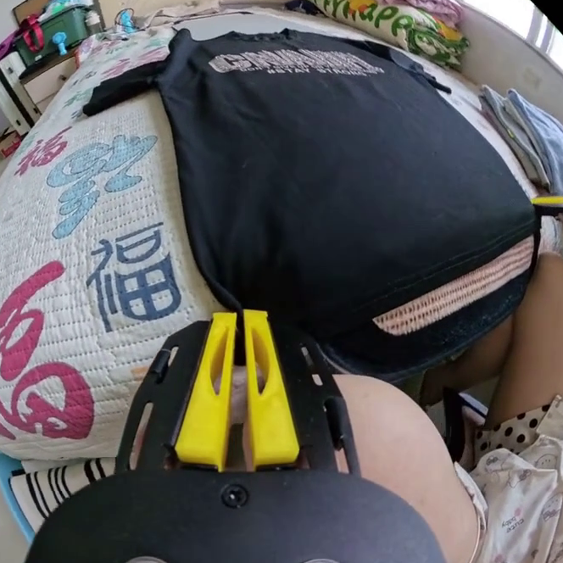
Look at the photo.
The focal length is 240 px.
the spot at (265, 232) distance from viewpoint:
19.5 cm.
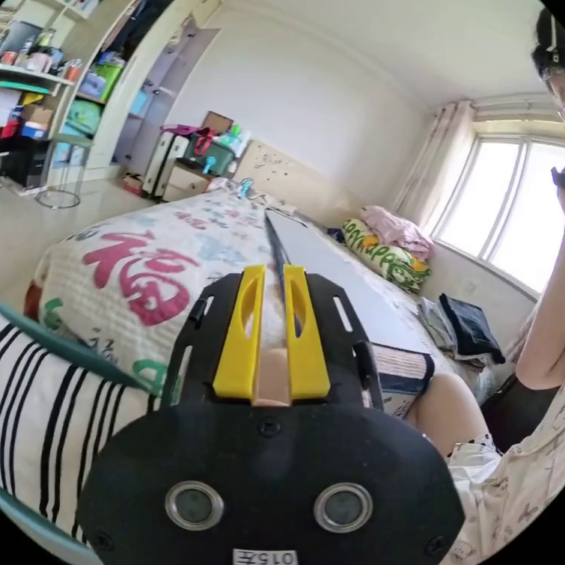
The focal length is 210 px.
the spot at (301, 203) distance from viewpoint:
264.4 cm.
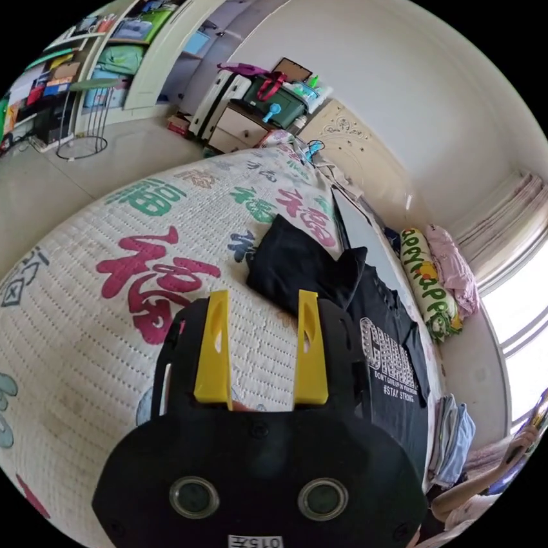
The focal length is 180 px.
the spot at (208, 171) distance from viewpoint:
37.4 cm.
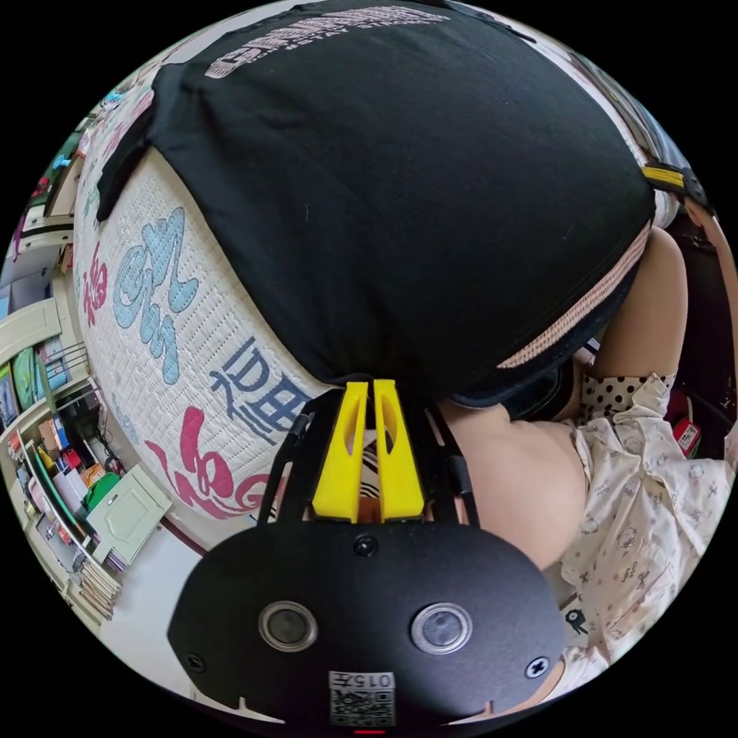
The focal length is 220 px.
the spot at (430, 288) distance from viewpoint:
13.7 cm.
